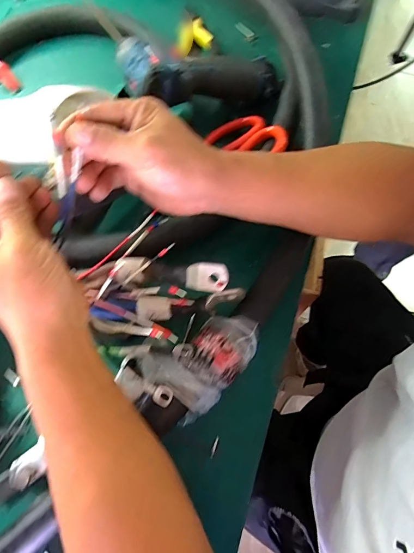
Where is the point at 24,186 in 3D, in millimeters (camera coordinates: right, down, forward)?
(-140, -69, 270)

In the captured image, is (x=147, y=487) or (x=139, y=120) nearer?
(x=147, y=487)

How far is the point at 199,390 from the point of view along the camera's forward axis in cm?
29.3

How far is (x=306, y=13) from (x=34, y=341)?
1.987 feet

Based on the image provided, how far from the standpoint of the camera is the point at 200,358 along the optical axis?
0.303 meters

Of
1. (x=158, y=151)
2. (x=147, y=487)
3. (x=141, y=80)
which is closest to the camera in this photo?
(x=147, y=487)

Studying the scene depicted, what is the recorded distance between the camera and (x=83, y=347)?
0.848ft

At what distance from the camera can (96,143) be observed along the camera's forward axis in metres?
0.269

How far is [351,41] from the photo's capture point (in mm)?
542

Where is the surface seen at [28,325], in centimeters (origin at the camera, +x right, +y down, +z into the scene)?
(-12.0, 3.3, 23.7)

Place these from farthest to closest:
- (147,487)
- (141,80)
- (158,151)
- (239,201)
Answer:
(141,80) → (239,201) → (158,151) → (147,487)

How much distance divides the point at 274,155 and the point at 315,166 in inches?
1.47

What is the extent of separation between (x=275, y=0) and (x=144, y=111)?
12.41 inches

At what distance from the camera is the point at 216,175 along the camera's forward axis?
0.287 meters

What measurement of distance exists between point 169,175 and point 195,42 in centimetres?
35.0

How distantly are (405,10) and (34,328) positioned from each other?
2.409 meters

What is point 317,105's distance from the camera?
1.349 feet

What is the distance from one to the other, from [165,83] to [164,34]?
30.8cm

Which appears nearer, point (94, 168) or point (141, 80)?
point (94, 168)

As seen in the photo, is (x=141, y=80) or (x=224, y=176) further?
(x=141, y=80)

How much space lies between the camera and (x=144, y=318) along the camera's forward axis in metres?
0.334

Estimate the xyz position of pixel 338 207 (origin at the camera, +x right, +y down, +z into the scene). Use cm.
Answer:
(11.6, -6.1, 31.3)

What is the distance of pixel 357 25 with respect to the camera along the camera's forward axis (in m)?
0.538
